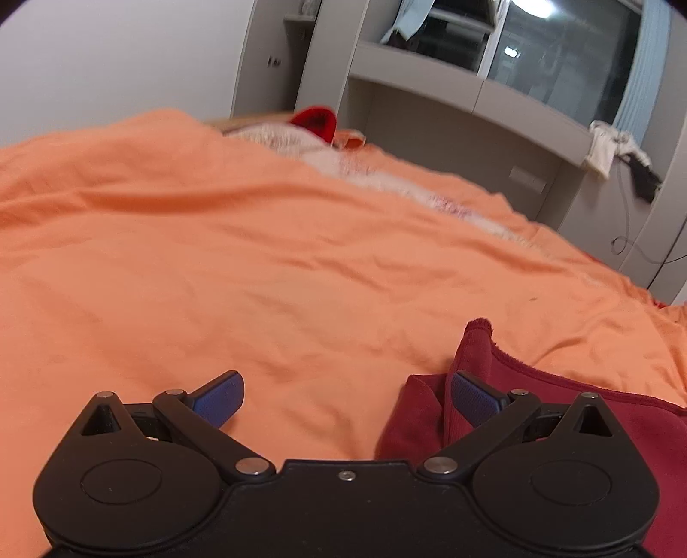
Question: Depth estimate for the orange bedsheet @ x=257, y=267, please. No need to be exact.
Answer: 283 millimeters.

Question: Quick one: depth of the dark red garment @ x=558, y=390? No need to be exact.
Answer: 249 millimeters.

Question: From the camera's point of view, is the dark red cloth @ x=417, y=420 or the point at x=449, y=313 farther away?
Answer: The point at x=449, y=313.

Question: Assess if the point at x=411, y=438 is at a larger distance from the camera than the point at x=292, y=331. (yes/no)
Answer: No.

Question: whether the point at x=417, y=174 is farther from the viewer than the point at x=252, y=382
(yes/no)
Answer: Yes.

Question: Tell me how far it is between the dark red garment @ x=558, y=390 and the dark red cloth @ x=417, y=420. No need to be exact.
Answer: 169 millimeters.

